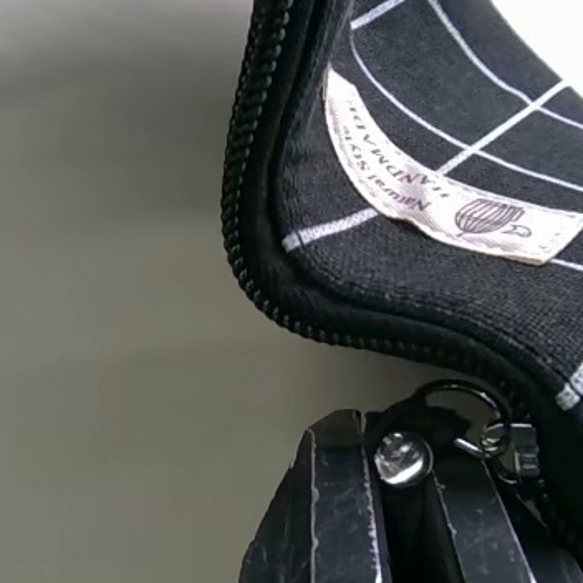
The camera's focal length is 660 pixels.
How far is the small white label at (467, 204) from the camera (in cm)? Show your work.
Physical size ≈ 4.1 cm
Edge pixels: (328, 125), (555, 255)
Apparent size = √((555 - 328)² + (255 - 125)²) = 262 px
Depth = focal length × physical size / apparent size = 660 × 4.1 / 262 = 10.3 cm
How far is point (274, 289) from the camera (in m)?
0.086
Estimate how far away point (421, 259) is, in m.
0.091
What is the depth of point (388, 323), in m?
0.084
